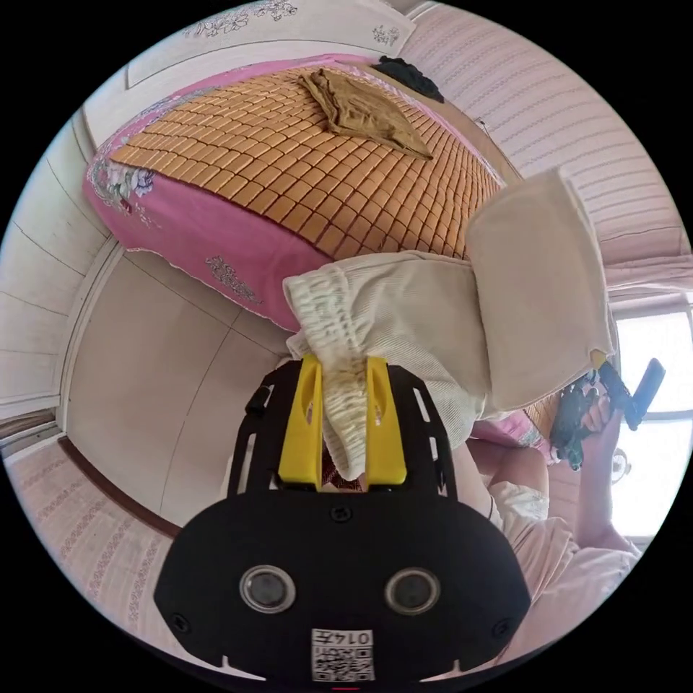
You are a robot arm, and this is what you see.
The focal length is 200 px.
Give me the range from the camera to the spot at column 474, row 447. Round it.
0.66 m

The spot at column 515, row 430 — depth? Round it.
0.43 m

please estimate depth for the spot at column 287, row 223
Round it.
0.19 m

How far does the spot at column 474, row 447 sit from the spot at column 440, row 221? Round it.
0.79 m

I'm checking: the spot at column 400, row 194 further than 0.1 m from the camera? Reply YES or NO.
YES

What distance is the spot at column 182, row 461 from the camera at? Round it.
0.51 m

